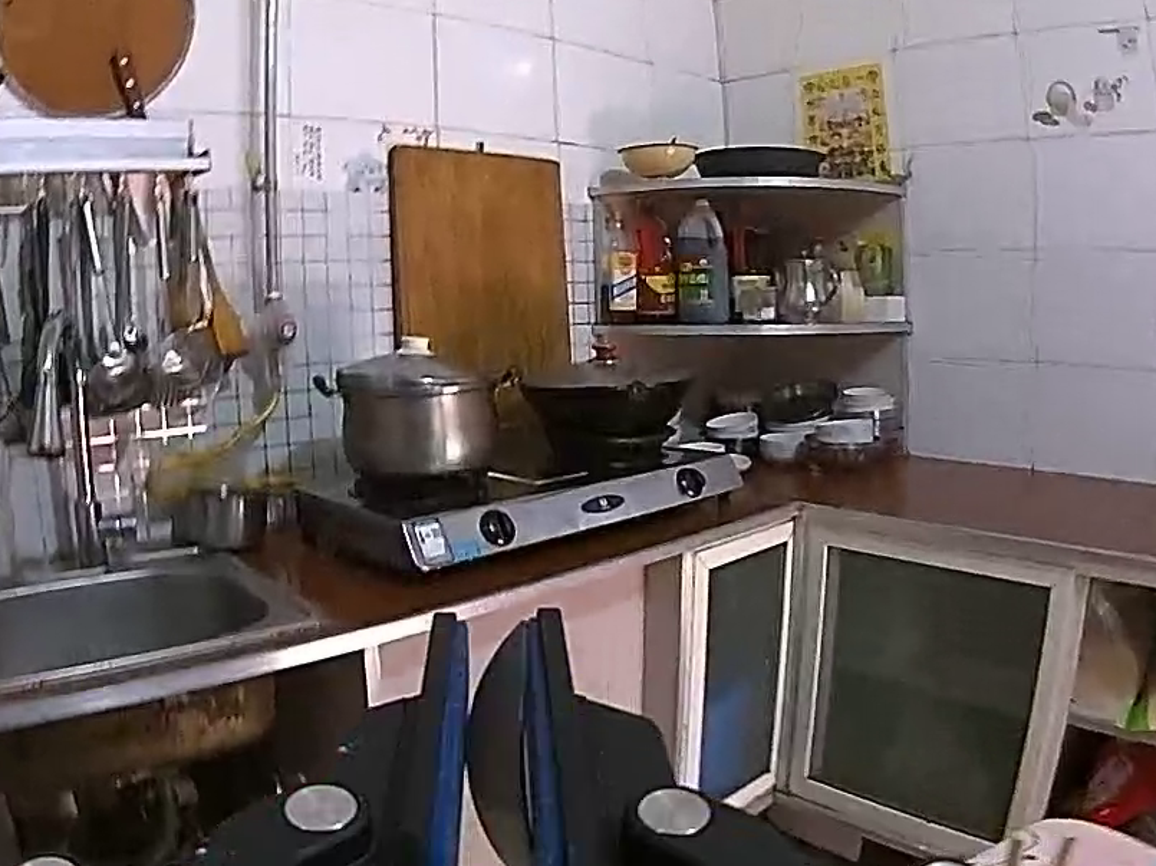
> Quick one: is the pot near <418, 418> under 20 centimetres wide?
no
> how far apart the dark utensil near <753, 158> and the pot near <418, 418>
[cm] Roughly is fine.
Just about 107 centimetres.
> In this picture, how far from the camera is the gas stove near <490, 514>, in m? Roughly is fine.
Somewhere near 1.25 metres.
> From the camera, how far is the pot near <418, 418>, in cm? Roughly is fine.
It's roughly 130 centimetres from the lens.
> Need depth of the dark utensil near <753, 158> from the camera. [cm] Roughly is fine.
It's 187 centimetres away.
